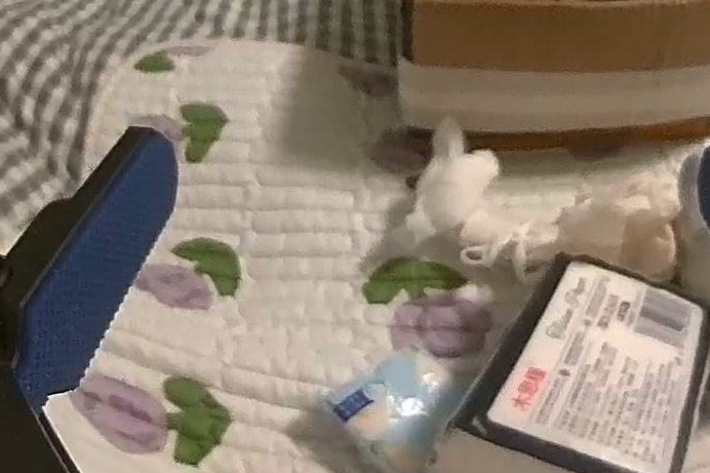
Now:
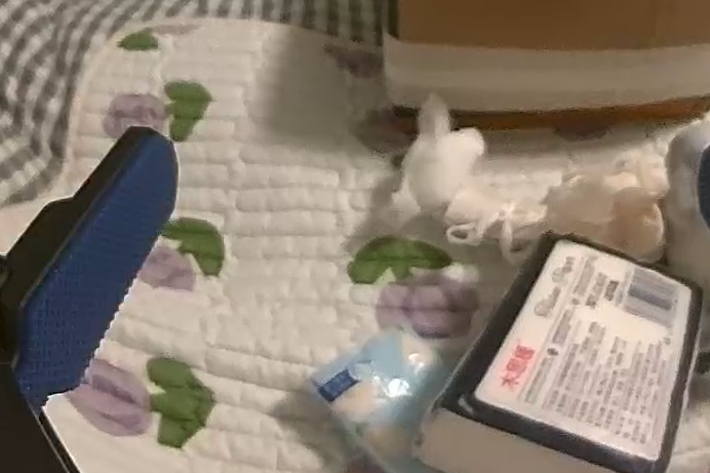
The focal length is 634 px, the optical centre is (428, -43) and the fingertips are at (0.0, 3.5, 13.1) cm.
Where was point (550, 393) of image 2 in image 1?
[561, 414]
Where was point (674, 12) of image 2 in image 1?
[686, 33]
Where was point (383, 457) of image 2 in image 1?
out of view
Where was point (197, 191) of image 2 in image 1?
[212, 212]
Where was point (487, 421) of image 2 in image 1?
[499, 440]
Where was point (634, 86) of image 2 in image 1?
[647, 106]
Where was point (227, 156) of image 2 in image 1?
[242, 178]
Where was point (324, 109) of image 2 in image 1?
[339, 130]
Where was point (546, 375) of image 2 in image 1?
[557, 395]
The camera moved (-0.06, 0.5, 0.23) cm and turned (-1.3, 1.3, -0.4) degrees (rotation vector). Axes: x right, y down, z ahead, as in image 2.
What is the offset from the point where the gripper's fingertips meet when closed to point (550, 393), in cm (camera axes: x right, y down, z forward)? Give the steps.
In image 1: (561, 414)
Lens distortion: too large to triangulate
Estimated depth ≈ 16.5 cm
Right of the camera ≈ 3.9 cm
Down from the camera ≈ 13.9 cm
From the fingertips = (right, down, depth) - fingertips = (3.9, 13.9, 16.5) - (0.0, 3.5, 13.1) = (3.9, 10.4, 3.4) cm
If I closed now, would that point be between the fingertips? no
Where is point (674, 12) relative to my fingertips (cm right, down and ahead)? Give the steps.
In image 1: (686, 33)
Lens distortion: too large to triangulate
Estimated depth ≈ 32.2 cm
Right of the camera ≈ 13.2 cm
Down from the camera ≈ 3.0 cm
From the fingertips = (right, down, depth) - fingertips = (13.2, 3.0, 32.2) - (0.0, 3.5, 13.1) = (13.2, -0.5, 19.1) cm
If I closed now, would that point be between the fingertips? no
